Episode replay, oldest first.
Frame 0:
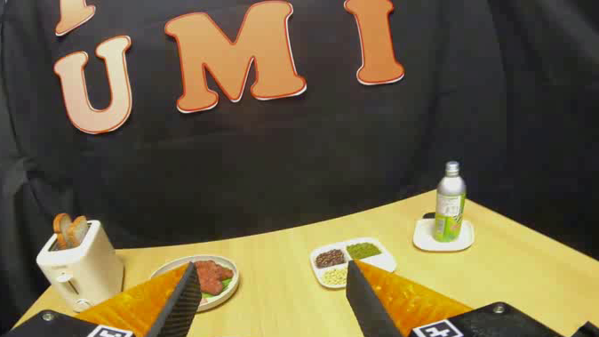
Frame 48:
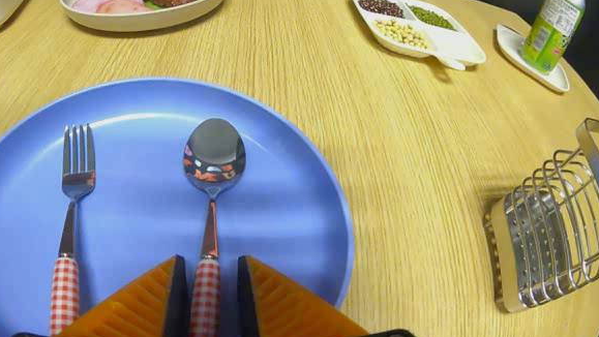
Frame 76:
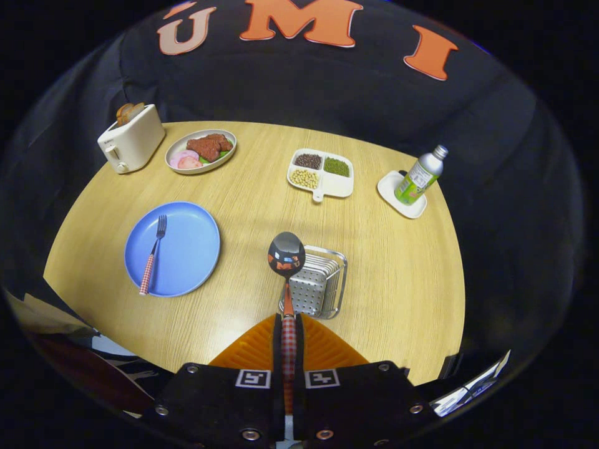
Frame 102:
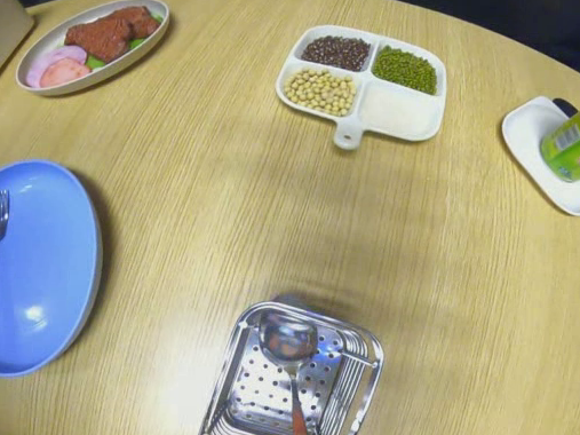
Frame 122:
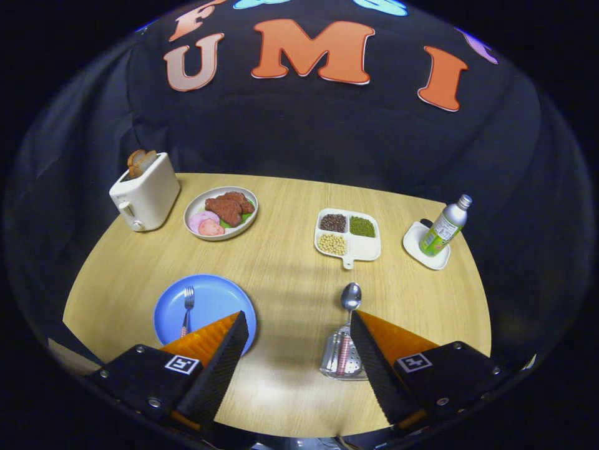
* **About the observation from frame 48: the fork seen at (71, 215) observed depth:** 142 mm.
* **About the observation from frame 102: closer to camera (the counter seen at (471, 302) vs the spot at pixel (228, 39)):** The counter seen at (471, 302).
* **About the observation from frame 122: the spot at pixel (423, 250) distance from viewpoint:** 422 mm.
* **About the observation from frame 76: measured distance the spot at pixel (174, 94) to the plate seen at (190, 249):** 801 mm.
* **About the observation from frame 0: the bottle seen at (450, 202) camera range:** 498 mm.
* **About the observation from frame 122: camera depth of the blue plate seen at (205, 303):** 320 mm.
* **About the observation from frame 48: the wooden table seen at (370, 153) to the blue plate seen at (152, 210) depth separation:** 64 mm.
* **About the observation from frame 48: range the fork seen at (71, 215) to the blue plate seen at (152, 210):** 44 mm.
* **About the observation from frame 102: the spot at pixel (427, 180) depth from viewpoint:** 302 mm.
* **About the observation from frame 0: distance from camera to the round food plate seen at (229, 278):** 528 mm.
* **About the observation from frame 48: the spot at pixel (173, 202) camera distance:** 171 mm.
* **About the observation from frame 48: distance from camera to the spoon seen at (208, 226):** 160 mm.
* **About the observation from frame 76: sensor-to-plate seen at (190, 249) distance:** 325 mm.
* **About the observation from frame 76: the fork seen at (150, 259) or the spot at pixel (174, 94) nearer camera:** The fork seen at (150, 259).
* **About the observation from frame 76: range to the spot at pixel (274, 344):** 92 mm.
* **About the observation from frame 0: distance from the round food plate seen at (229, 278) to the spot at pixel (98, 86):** 684 mm.
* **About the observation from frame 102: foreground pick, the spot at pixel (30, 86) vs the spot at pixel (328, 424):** The spot at pixel (328, 424).
